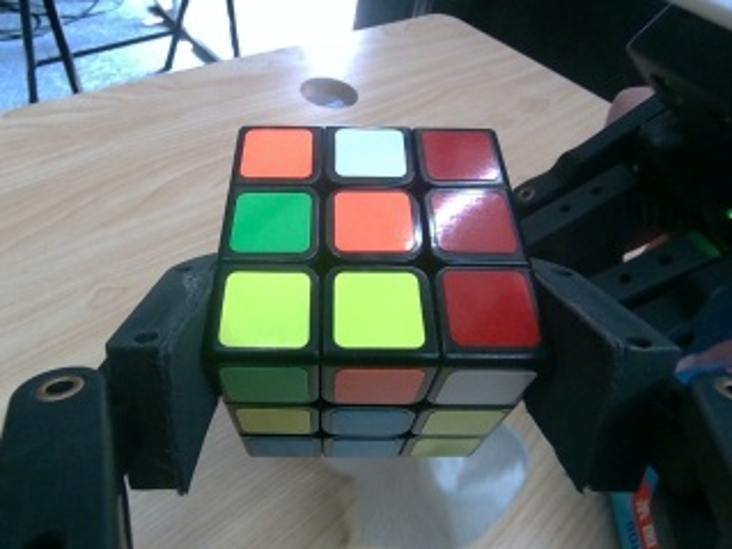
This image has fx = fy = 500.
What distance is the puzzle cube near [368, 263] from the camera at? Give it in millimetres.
About 80 millimetres.
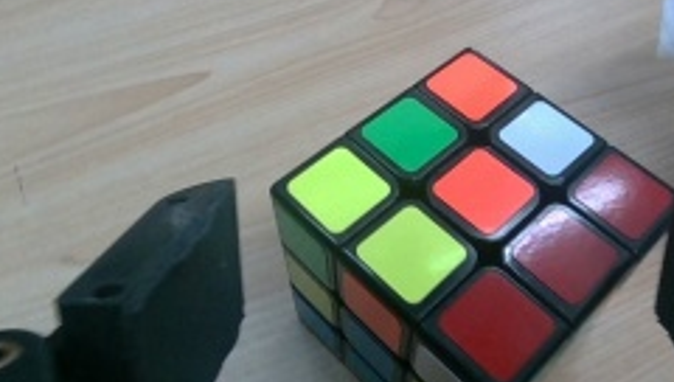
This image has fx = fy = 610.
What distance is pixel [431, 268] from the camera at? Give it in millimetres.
About 101 millimetres.
